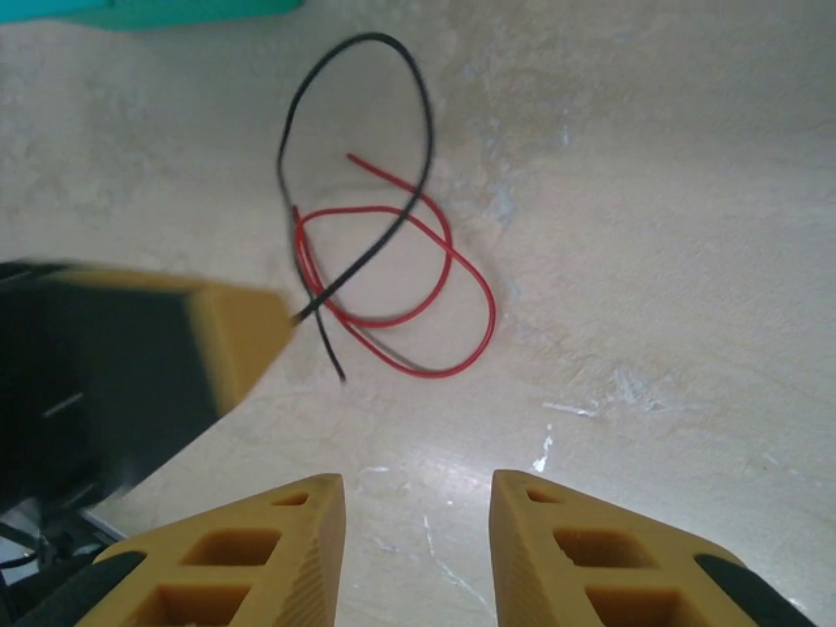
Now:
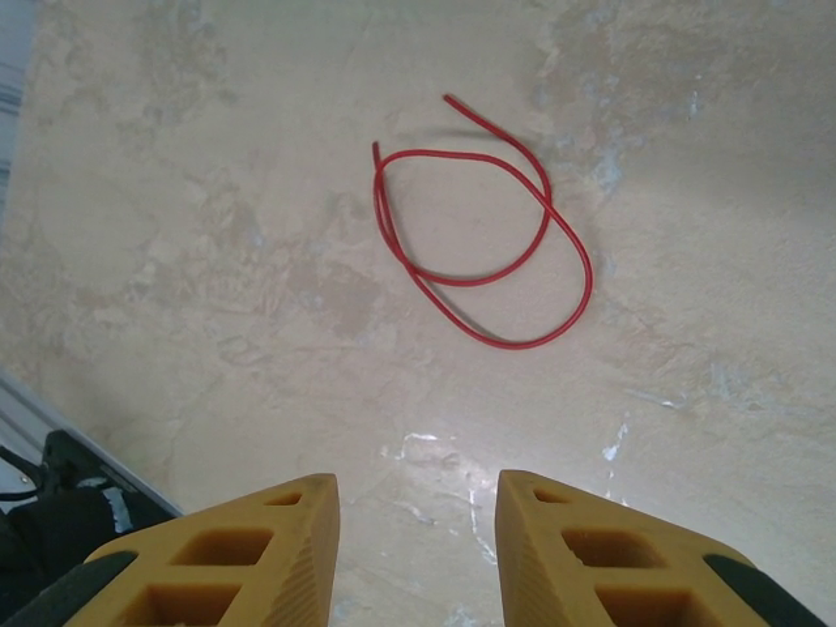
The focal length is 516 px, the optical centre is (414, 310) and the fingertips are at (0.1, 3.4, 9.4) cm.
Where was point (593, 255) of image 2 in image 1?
[498, 283]
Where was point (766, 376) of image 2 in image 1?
[662, 377]
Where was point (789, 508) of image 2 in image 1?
[700, 498]
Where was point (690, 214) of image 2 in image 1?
[577, 236]
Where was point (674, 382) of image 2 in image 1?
[585, 391]
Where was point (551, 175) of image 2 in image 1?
[453, 214]
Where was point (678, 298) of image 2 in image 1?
[578, 314]
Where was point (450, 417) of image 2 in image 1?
[397, 448]
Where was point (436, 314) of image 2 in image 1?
[370, 354]
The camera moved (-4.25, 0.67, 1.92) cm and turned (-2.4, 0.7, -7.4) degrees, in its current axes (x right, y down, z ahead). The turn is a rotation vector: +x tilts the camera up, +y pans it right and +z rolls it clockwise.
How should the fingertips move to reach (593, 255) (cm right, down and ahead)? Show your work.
Same point in image 1: (498, 283)
Lens distortion: small
With the camera's turn undone = (498, 283) rotated by (2.4, -0.7, 7.4) degrees = (496, 272)
Parallax in x = 496 - 593 = -97 px
Pixels from centre = 496 - 414 = 82 px
Depth = (focal length * move right - pixels from centre * move ahead) / parallax = (516 * (-4.25) - 82 * 1.92) / (-97) = (-2193 - 157.44) / (-97) = -2350.44 / (-97) = 24.2 cm
Right of the camera = (x - centre x) * depth / focal length = (593 - 414) * 24.2 / 516 = 8.4 cm
Down from the camera = (y - centre y) * depth / focal length = (255 - 310) * 24.2 / 516 = -2.6 cm
From the fingertips = (right, down, depth) - fingertips = (8.4, -2.6, 24.2) - (0.1, 3.4, 9.4) = (8.3, -6.0, 14.8) cm
Between the fingers? no
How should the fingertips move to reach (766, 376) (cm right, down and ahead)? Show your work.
Same point in image 1: (662, 377)
Lens distortion: small
With the camera's turn undone = (662, 377) rotated by (2.4, -0.7, 7.4) degrees = (644, 385)
Parallax in x = 644 - 766 = -122 px
Pixels from centre = 644 - 414 = 230 px
Depth = (focal length * move right - pixels from centre * move ahead) / parallax = (516 * (-4.25) - 230 * 1.92) / (-122) = (-2193 - 441.6) / (-122) = -2634.6 / (-122) = 21.6 cm
Right of the camera ~ 14.9 cm
Down from the camera ~ 2.8 cm
From the fingertips = (right, down, depth) - fingertips = (14.9, 2.8, 21.6) - (0.1, 3.4, 9.4) = (14.8, -0.6, 12.2) cm
Between the fingers? no
